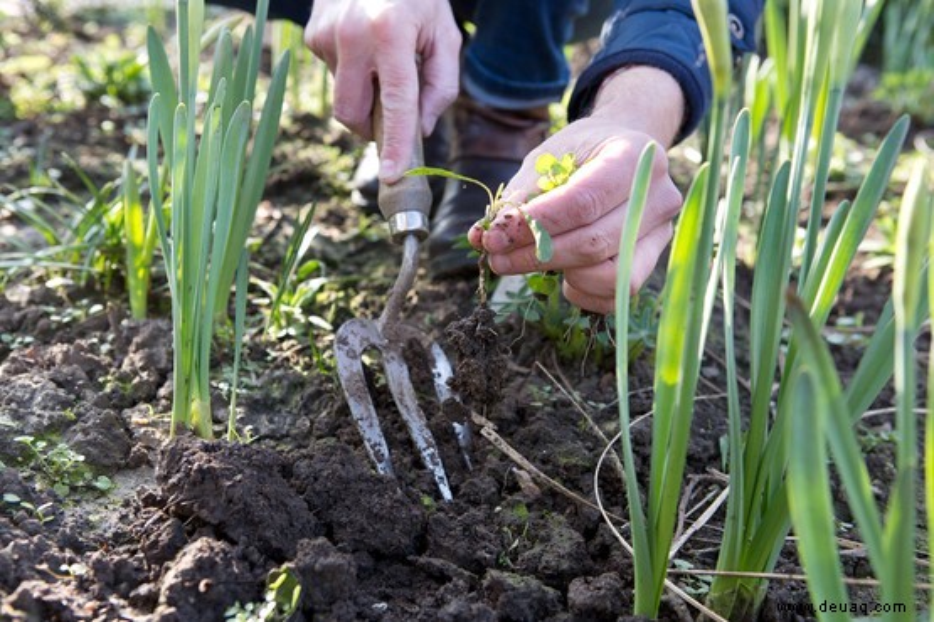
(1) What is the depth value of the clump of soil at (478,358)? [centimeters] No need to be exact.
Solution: 103 centimeters.
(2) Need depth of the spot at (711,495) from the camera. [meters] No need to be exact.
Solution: 1.06 meters.
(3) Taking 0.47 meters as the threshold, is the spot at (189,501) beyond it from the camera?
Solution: Yep.
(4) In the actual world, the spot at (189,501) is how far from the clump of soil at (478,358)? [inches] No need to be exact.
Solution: 8 inches.
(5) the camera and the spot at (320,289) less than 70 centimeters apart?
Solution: Nope.
